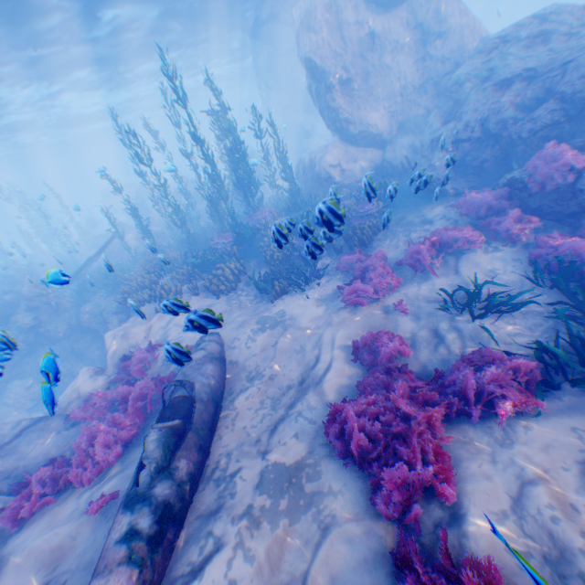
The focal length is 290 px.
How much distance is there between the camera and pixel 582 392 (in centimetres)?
461

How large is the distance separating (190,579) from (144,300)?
10.1 metres

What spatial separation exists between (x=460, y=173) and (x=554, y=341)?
818cm

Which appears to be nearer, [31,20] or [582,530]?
[582,530]

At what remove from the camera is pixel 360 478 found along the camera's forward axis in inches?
162

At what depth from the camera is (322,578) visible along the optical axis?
318cm

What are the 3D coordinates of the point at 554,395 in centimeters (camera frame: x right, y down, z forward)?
(420, 165, 470)

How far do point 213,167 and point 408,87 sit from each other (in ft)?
35.6

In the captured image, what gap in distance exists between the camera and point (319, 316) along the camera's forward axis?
28.2 feet

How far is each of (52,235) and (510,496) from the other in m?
36.7

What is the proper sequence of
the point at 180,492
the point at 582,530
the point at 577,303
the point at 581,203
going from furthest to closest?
the point at 581,203
the point at 577,303
the point at 180,492
the point at 582,530

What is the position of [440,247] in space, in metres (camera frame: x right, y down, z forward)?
(4.39, -1.35, 8.70)

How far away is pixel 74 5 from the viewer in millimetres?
14094

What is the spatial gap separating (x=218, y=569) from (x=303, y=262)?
31.9 ft

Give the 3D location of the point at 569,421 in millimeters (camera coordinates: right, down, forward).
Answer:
(4064, 1895, 4285)

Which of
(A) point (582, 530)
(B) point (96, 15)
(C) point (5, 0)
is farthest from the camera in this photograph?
(B) point (96, 15)

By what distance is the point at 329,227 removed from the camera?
552 centimetres

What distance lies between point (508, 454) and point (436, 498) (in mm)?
1318

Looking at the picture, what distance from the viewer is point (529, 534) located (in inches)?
125

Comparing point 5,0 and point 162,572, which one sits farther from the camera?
point 5,0

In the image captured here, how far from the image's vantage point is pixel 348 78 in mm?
14609

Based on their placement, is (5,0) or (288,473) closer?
(288,473)

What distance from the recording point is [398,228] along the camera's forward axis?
35.1ft
